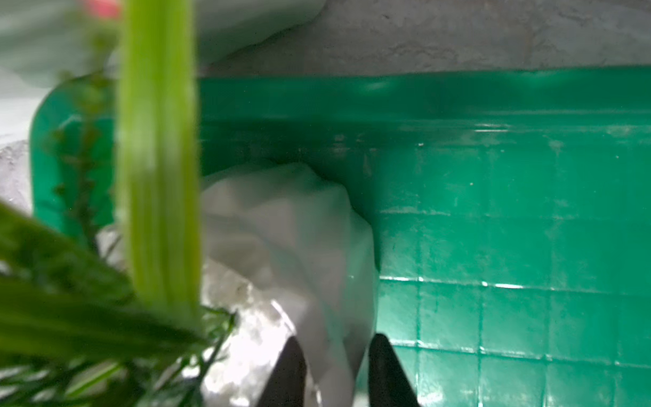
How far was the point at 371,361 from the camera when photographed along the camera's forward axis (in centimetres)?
9.0

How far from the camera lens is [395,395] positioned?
3.00 inches

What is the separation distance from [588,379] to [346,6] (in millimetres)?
172

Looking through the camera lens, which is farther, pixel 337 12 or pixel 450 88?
pixel 337 12

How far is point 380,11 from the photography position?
13.8 centimetres

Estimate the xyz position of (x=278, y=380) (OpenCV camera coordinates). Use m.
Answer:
(-0.010, 0.035, 0.082)

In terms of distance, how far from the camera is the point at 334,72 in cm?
14.6

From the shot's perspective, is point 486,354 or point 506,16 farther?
point 486,354

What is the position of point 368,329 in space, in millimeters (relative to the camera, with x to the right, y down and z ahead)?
(13, 33, 109)

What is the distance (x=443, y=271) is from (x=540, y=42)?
0.09 metres

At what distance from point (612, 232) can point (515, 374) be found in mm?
66

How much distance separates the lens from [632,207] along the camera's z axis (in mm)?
132

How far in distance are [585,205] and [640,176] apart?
0.02 meters

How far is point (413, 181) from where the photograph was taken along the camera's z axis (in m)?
0.15

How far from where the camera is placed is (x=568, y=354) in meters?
0.15

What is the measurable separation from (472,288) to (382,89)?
0.10 m

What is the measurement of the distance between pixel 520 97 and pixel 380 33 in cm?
7.6

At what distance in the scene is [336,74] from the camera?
146 mm

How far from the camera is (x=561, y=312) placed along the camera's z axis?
0.14m

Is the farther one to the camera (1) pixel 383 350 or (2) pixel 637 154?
(2) pixel 637 154

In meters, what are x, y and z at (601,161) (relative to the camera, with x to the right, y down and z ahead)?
(0.105, -0.015, 0.131)
